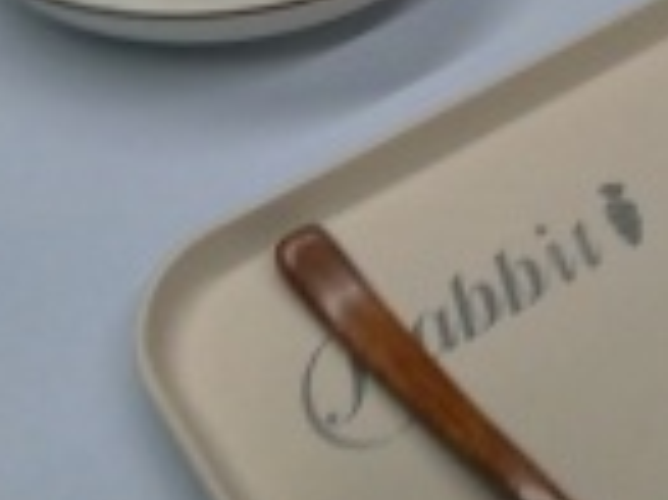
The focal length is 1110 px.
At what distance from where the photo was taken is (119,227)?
293 mm

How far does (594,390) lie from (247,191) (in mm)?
105

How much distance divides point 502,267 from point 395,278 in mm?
27

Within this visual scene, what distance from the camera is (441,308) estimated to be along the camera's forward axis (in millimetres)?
269

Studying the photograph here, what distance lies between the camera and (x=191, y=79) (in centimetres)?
32.5

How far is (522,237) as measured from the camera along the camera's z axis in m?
0.280

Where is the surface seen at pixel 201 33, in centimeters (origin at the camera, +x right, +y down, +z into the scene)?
(-3.6, -5.9, 30.1)

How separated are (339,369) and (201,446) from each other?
3.7cm

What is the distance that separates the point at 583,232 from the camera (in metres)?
0.280

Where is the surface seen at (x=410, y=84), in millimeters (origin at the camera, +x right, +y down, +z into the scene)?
(22, -48, 319)

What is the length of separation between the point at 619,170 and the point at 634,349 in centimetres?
5.5

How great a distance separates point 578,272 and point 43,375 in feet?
0.435

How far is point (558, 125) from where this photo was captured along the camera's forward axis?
0.989 ft

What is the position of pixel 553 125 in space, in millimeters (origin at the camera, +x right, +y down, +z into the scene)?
(60, -34, 302)

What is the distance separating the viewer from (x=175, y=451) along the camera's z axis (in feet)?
0.833

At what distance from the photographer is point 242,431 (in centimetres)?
25.3

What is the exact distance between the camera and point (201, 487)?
249 mm

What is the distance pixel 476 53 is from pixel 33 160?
131 mm
